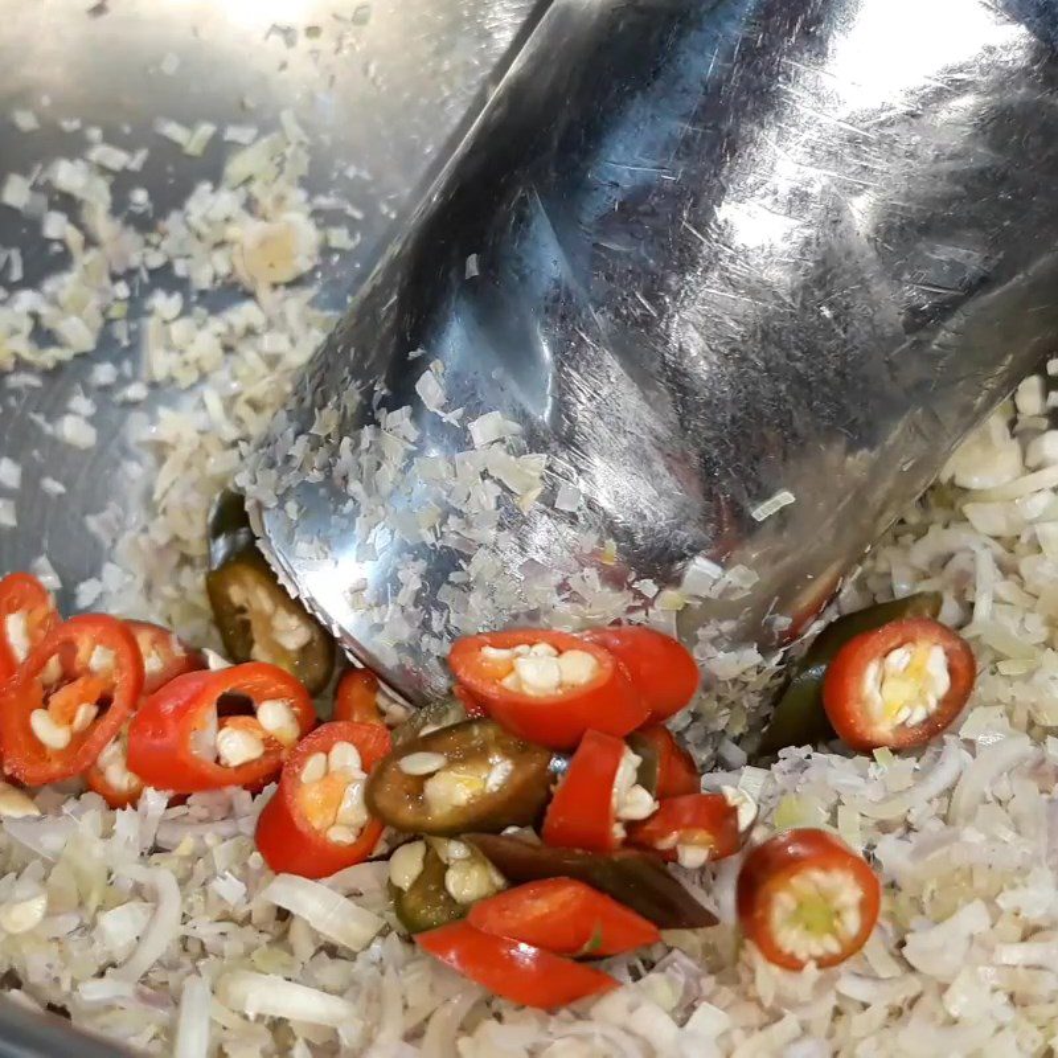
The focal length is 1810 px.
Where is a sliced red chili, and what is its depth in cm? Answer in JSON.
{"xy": [513, 967], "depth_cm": 20.5}
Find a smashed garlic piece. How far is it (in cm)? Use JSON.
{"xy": [274, 250], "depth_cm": 28.0}
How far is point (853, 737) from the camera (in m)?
0.238
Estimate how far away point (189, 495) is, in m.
0.269
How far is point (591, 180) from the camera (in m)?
0.211
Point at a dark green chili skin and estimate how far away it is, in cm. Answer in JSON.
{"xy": [601, 874], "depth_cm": 21.1}
